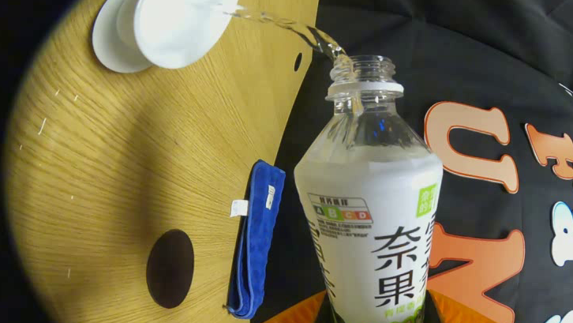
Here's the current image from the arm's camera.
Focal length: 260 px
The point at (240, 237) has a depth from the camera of 0.439 m.
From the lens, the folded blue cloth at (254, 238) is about 0.445 m away.
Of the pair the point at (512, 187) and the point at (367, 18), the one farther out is the point at (367, 18).
